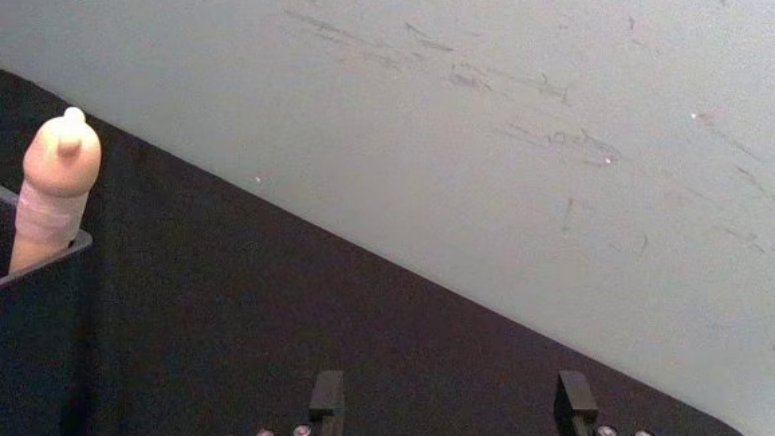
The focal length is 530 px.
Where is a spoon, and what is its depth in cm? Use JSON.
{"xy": [54, 187], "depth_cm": 14.0}
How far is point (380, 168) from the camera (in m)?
0.433
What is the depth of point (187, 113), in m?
0.466
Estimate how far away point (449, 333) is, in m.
0.394
